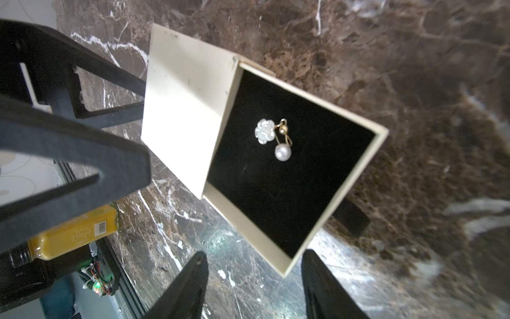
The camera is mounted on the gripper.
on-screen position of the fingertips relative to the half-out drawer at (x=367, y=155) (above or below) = below
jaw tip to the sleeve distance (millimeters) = 93
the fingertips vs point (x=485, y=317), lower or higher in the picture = higher
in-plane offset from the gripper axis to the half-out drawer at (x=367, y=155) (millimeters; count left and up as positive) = [-42, 59]
